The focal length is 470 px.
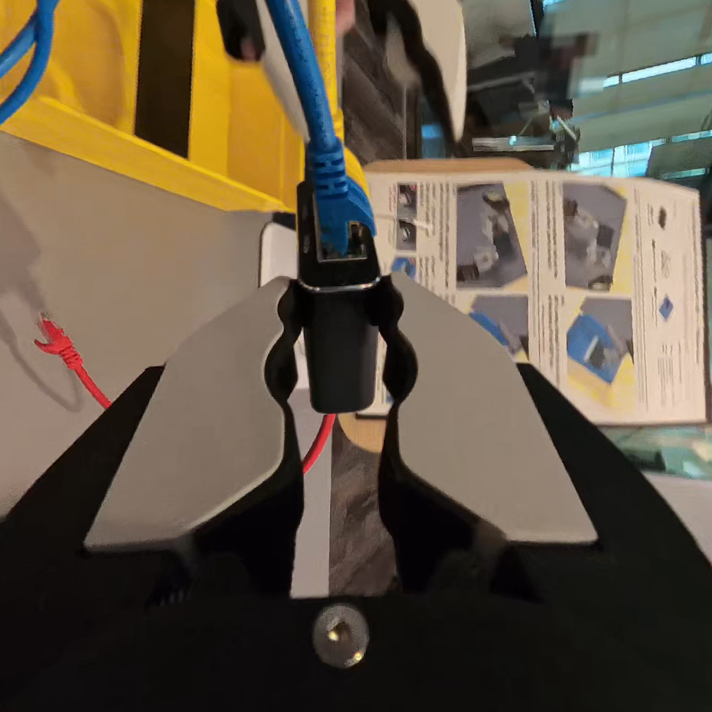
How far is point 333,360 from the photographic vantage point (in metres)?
0.133

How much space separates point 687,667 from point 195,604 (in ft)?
0.177

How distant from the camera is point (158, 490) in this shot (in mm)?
72

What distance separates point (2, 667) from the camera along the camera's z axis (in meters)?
0.054

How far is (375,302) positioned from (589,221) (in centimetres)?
50.0

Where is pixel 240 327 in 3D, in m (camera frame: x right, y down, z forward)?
(-0.026, -0.007, 0.104)

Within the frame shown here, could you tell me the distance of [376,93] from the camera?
2685 millimetres

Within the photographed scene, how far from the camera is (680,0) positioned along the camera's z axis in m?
3.628

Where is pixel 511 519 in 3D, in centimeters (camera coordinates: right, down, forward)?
(2.2, 2.2, 6.9)

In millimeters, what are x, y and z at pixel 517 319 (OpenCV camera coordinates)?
(180, -44, 529)

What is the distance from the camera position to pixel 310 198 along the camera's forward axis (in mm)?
124

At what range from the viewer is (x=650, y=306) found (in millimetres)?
543

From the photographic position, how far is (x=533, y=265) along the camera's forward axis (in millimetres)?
527

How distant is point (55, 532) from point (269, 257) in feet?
1.898

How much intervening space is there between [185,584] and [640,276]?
60.1 centimetres

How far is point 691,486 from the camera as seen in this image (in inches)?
138.24

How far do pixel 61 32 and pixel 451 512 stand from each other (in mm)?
477

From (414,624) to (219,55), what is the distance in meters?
0.627
